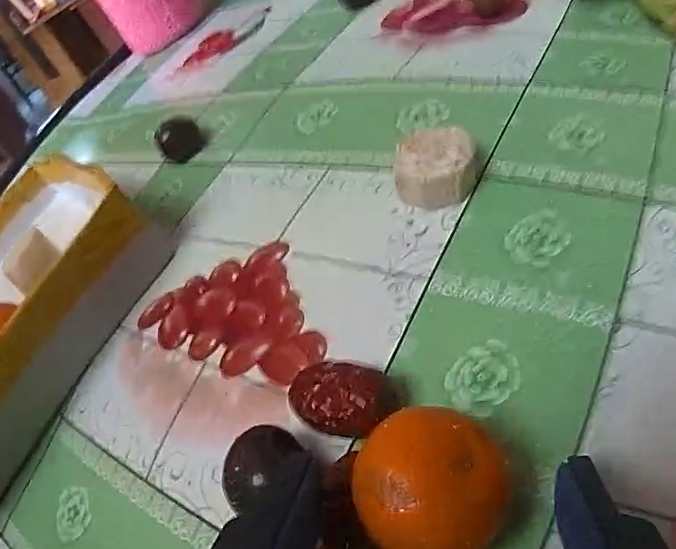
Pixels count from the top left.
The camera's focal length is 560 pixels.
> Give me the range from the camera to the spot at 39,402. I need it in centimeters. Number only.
20.5
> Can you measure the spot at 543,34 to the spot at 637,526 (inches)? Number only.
9.1
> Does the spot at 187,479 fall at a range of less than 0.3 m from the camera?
Yes.
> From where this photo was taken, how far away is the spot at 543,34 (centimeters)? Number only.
23.9
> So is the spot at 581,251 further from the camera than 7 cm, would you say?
Yes.
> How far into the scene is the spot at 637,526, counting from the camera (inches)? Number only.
3.1
